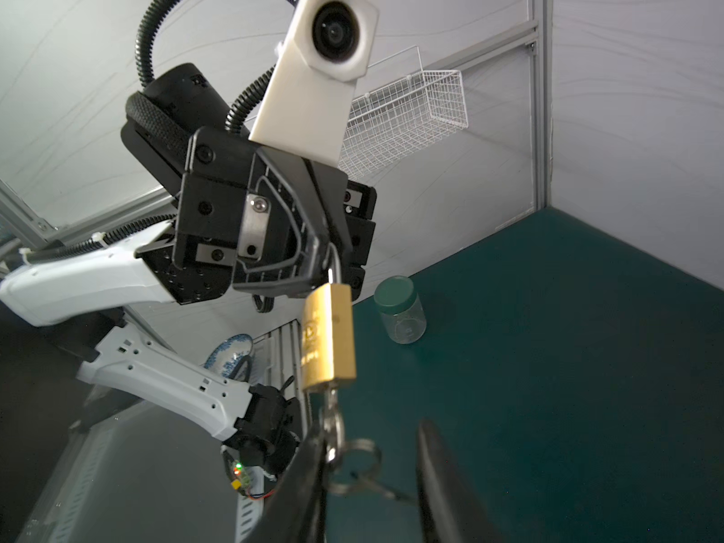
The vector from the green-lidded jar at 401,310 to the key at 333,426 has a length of 49.3 cm.
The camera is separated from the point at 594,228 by 68.0 cm.
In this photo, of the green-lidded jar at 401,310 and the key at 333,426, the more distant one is the green-lidded jar.
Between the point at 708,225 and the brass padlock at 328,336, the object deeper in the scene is the point at 708,225.
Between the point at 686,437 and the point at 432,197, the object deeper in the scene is the point at 432,197.
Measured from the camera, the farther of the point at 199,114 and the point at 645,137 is the point at 645,137.
